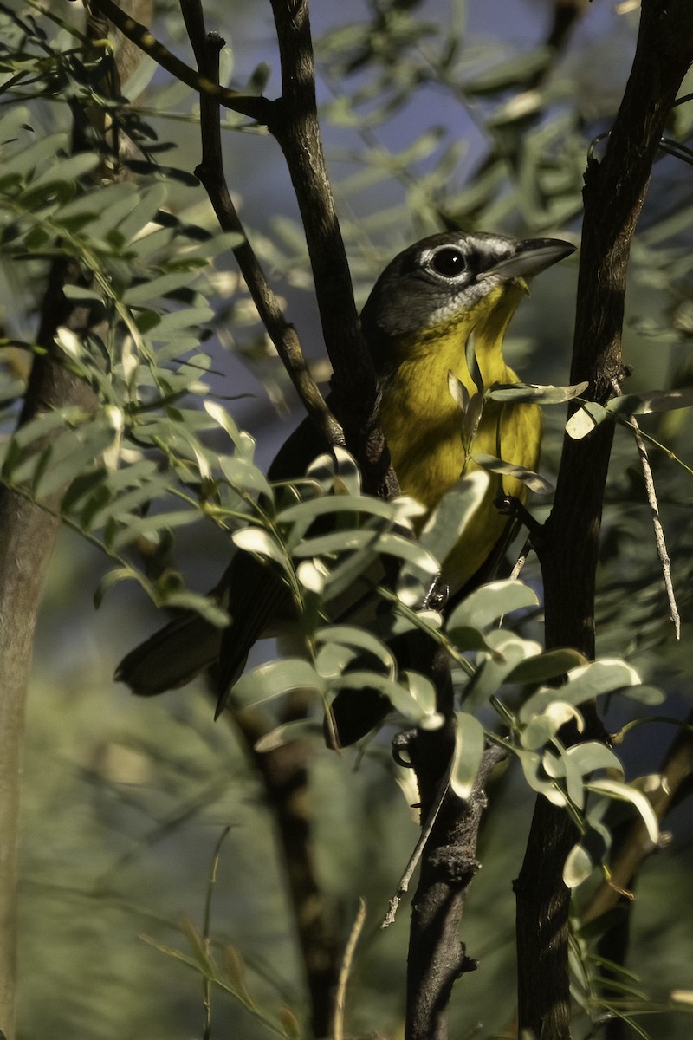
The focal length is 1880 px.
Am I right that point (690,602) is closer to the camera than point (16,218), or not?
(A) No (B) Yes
A
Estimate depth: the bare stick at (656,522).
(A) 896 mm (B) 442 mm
B
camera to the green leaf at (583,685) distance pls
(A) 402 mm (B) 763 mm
A
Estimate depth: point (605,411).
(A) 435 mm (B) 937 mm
A
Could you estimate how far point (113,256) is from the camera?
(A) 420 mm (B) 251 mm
A
